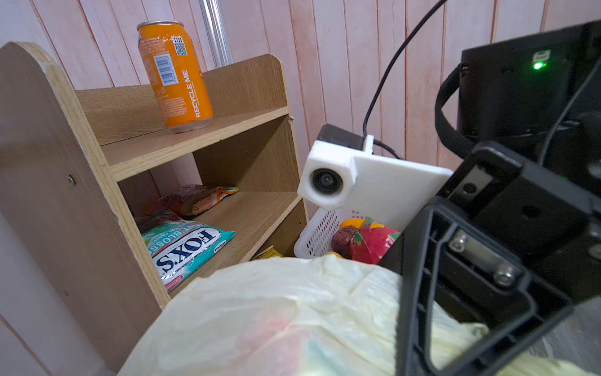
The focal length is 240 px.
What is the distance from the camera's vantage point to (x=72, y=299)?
0.312 metres

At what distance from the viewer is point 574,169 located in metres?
0.168

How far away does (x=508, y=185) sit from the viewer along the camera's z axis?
110 millimetres

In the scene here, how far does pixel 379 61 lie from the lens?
0.547 meters

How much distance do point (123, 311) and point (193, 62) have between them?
28.2 cm

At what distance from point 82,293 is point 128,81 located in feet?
1.253

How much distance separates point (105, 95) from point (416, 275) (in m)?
0.489

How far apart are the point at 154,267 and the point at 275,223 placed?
0.205m

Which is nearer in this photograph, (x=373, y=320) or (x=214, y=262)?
(x=373, y=320)

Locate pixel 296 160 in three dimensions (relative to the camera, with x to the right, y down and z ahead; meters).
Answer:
(-0.009, -0.047, 0.456)

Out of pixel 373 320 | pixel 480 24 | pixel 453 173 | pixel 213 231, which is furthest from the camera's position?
pixel 480 24

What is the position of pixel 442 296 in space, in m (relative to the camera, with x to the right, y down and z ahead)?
(0.071, 0.051, 0.121)

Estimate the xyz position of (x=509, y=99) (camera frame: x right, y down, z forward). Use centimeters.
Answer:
(12.8, -5.1, 15.6)

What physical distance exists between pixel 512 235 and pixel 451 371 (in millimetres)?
66

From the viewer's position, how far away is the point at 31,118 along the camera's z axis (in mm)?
167

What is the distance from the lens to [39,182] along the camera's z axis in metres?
0.205

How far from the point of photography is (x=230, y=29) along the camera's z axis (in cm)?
65.6

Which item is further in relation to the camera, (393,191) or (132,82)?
(132,82)

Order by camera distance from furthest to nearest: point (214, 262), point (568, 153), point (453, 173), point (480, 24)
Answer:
point (480, 24)
point (214, 262)
point (568, 153)
point (453, 173)

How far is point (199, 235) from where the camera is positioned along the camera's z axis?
12.45 inches

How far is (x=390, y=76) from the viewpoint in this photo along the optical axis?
0.548 metres

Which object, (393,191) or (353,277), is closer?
(353,277)

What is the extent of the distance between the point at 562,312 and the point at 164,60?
0.377m
